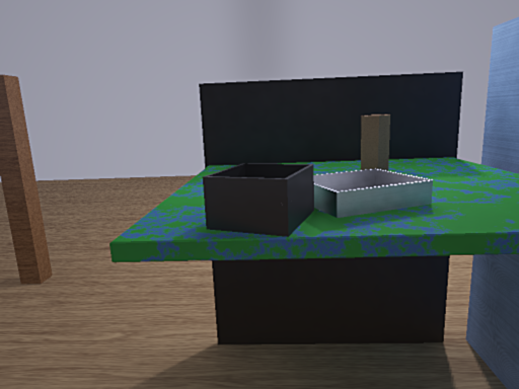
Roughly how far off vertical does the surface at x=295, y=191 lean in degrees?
0°

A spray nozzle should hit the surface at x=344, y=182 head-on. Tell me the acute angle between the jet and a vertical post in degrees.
90°

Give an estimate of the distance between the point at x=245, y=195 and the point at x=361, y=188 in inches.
7 inches

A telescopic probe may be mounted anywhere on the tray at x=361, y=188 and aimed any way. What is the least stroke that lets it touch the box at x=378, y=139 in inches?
5 inches

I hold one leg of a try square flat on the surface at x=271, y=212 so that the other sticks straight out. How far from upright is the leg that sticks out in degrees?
90°

